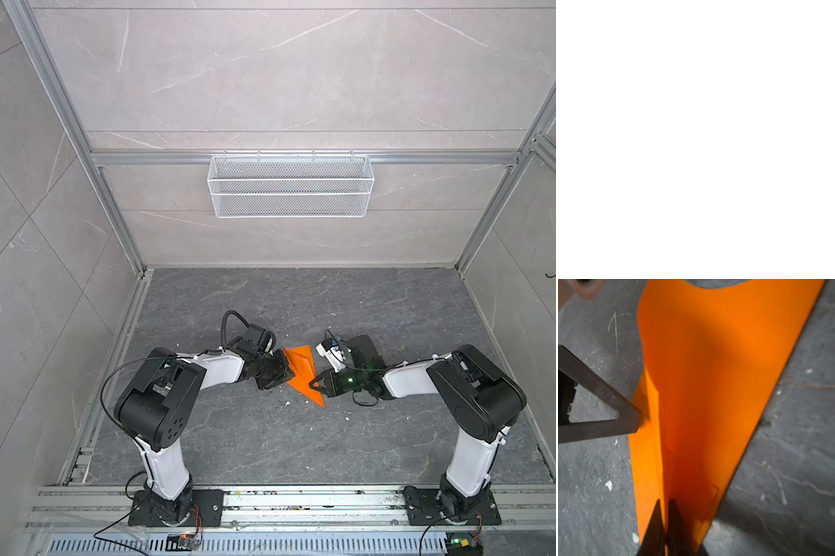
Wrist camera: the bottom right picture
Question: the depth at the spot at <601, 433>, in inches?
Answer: Around 4 inches.

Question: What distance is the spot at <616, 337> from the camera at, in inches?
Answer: Around 7 inches.

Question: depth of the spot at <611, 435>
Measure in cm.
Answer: Around 9 centimetres.

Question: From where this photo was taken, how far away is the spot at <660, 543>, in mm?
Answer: Around 60 millimetres.

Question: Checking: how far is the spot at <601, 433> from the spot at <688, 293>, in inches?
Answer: Around 4 inches.

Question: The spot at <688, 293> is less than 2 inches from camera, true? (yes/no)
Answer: No.

